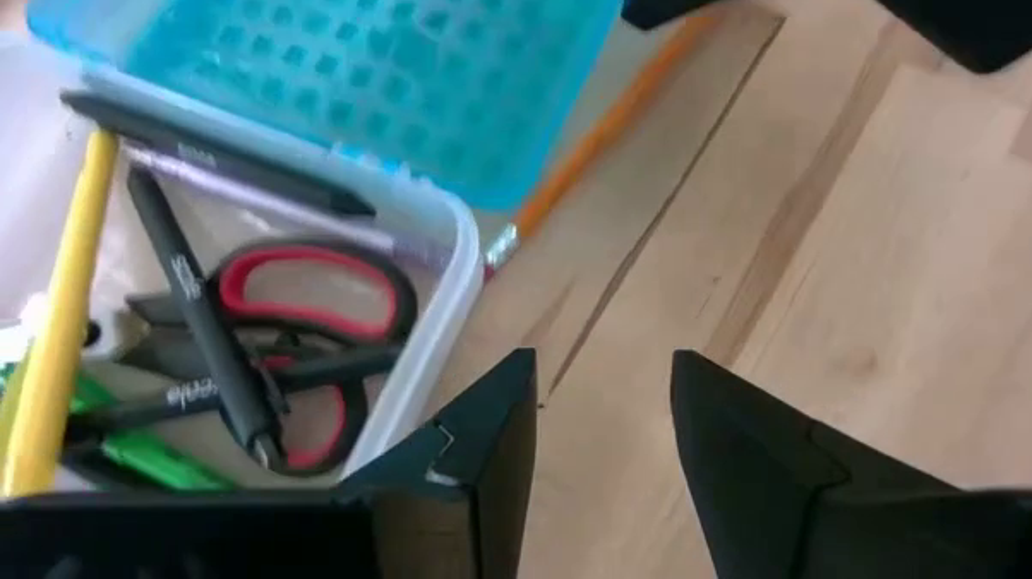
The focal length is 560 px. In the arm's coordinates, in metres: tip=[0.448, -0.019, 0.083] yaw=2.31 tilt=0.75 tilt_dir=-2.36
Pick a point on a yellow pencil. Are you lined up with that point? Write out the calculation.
Yellow pencil: at (60, 305)
Spot straight below the gripper: (595, 431)
Offset right in the image ≈ -0.176 m
Offset up in the image ≈ 0.037 m
Image right, in the arm's axes = (cos(yaw), sin(yaw)) = (cos(2.31), sin(2.31)) = (-0.674, 0.739)
Image up, in the arm's axes = (-sin(yaw), cos(yaw)) = (-0.739, -0.674)
Move = offset right × image right + offset up × image up = -0.176 × (-0.674, 0.739) + 0.037 × (-0.739, -0.674) = (0.091, -0.155) m
Goal = tip + move = (0.448, -0.019) + (0.091, -0.155) = (0.539, -0.174) m
Length of the move = √(0.091² + (-0.155)²) = 0.180 m
Lined up (within 0.02 m)? 0.180 ≥ 0.02, so no
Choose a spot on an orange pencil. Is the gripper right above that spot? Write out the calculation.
Orange pencil: at (590, 134)
Spot straight below the gripper: (595, 431)
Offset right in the image ≈ 0.001 m
Offset up in the image ≈ 0.107 m
Image right, in the arm's axes = (cos(yaw), sin(yaw)) = (cos(2.31), sin(2.31)) = (-0.674, 0.739)
Image up, in the arm's axes = (-sin(yaw), cos(yaw)) = (-0.739, -0.674)
Move = offset right × image right + offset up × image up = 0.001 × (-0.674, 0.739) + 0.107 × (-0.739, -0.674) = (-0.080, -0.071) m
Goal = tip + move = (0.448, -0.019) + (-0.080, -0.071) = (0.368, -0.090) m
Length of the move = √((-0.080)² + (-0.071)²) = 0.107 m
Lined up (within 0.02 m)? 0.107 ≥ 0.02, so no
